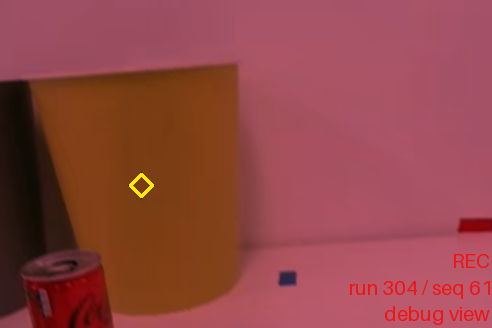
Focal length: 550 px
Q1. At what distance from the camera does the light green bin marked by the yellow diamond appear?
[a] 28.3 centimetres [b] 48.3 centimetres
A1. [b]

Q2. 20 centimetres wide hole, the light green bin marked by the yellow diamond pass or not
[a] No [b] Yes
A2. [b]

